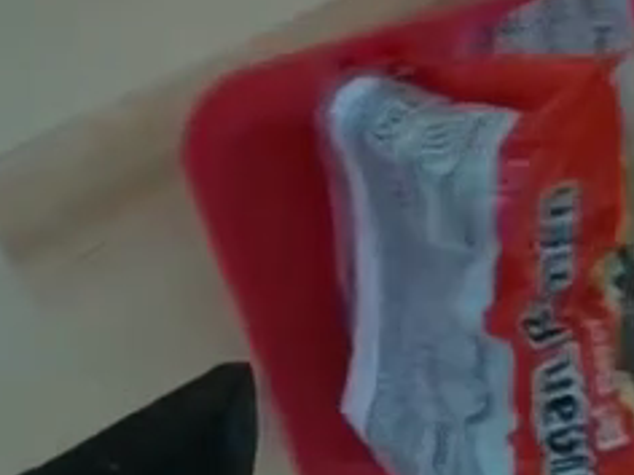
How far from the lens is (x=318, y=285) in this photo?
9.62 inches

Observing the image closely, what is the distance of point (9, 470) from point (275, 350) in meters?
0.081

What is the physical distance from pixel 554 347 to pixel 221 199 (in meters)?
0.128

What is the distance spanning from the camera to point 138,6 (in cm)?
25.1

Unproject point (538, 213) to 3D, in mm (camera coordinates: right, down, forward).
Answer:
(35, -4, 135)

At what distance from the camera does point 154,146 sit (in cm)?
25.3

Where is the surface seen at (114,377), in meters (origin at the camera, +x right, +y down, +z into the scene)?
(-0.057, 0.040, 0.254)

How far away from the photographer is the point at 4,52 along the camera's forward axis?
9.66 inches

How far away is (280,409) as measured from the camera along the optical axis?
251mm

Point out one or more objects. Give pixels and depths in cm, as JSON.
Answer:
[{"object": "red tray", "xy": [267, 229], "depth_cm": 24.5}]

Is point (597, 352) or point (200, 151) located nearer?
point (597, 352)

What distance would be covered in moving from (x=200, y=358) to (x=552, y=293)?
0.142 meters

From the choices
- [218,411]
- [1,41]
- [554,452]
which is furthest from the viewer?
[1,41]

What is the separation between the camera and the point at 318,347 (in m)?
0.245

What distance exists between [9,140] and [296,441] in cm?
11.4

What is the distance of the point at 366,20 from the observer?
0.861 ft

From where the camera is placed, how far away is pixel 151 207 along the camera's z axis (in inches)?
9.99

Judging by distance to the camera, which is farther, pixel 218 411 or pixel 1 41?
pixel 1 41
